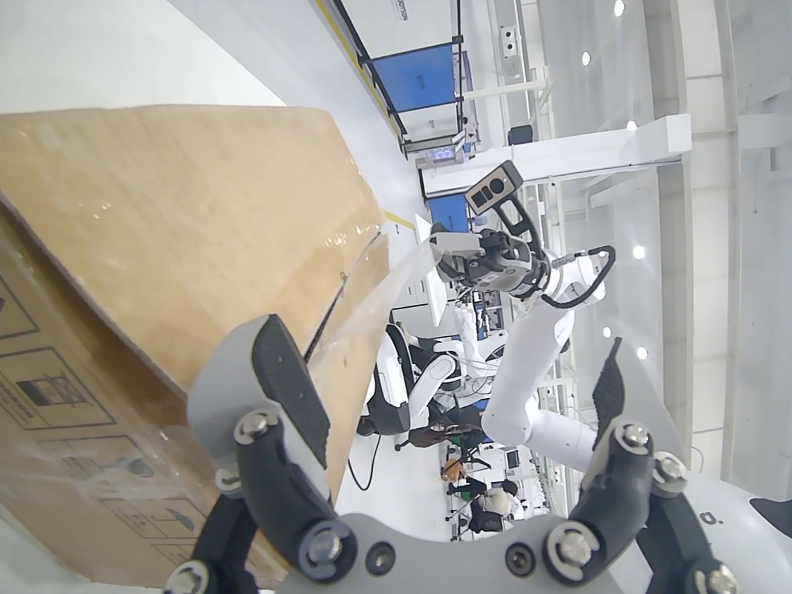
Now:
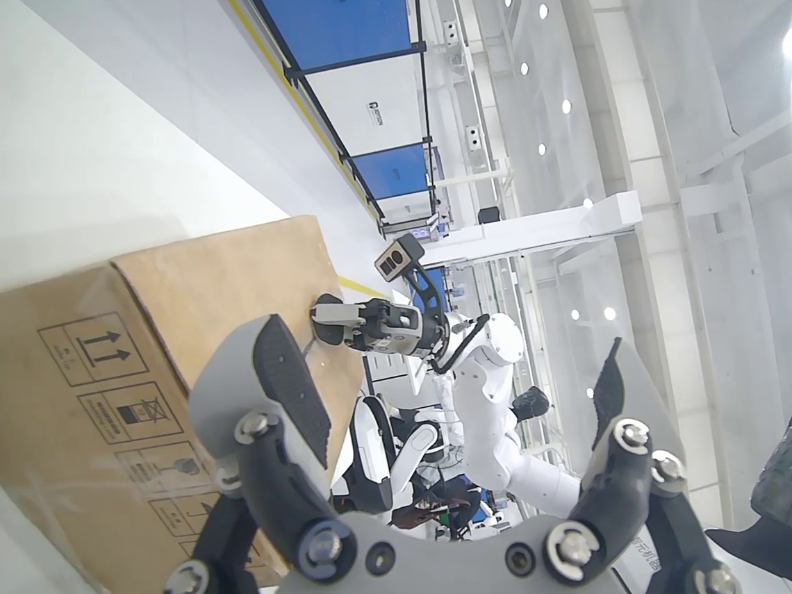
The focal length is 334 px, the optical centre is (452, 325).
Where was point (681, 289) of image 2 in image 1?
[721, 230]
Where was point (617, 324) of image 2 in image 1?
[645, 264]
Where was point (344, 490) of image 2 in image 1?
[364, 413]
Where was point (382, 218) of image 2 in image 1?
[404, 134]
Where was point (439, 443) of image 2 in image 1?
[456, 374]
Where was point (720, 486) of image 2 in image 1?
[724, 431]
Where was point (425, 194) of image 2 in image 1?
[452, 108]
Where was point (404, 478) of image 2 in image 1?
[422, 403]
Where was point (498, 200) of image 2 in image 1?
[532, 118]
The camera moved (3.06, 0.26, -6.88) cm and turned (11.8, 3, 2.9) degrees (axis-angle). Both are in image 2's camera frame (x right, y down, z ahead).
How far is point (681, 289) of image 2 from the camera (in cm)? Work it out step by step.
Match in image 1: (721, 230)
Lens distortion: too large to triangulate
Estimated depth ≈ 598.8 cm
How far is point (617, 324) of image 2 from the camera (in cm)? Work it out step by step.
Match in image 1: (645, 264)
Lens distortion: small
With the camera's turn undone = (645, 264) rotated by (-11.8, -3, -2.9) degrees = (618, 325)
Parallax in x = 618 - 617 = 1 px, too small to triangulate
Estimated depth ≈ 664.0 cm
